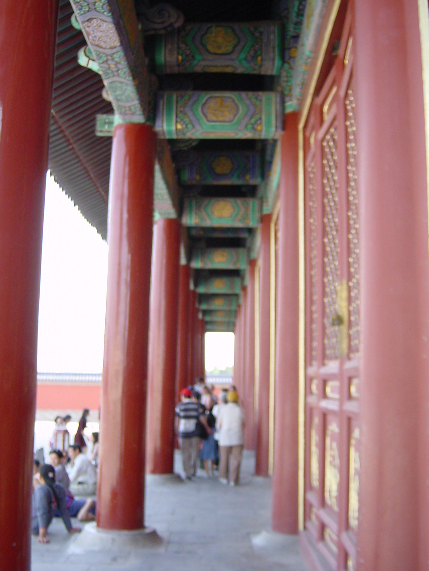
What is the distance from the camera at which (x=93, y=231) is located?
12.3 m

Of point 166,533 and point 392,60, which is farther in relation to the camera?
point 166,533

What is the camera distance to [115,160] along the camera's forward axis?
5.91 meters

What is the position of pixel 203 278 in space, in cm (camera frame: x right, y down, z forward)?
(-31, -20, 1876)

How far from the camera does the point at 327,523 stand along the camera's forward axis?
13.7 ft

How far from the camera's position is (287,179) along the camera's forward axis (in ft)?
18.9

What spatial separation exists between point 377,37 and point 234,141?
7.71m

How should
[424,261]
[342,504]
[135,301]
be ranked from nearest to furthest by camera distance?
[424,261], [342,504], [135,301]

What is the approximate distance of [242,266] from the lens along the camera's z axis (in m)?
15.0

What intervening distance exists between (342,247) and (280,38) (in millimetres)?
2871

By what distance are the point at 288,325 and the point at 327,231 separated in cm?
114

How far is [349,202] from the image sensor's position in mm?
3846

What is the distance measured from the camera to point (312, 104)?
5.31 m

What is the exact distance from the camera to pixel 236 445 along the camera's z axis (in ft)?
28.6

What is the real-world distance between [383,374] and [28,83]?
1.88 m

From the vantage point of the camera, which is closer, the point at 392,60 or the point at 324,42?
the point at 392,60

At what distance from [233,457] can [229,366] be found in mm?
56752

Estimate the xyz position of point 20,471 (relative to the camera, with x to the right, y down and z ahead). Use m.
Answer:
(-0.77, 0.73, 2.52)

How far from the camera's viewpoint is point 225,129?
6302 millimetres

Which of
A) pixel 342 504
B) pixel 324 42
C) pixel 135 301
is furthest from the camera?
pixel 135 301

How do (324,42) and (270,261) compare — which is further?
(270,261)

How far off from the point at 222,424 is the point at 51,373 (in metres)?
19.5

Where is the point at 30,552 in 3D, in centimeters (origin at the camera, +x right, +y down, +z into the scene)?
(-75, 109, 262)
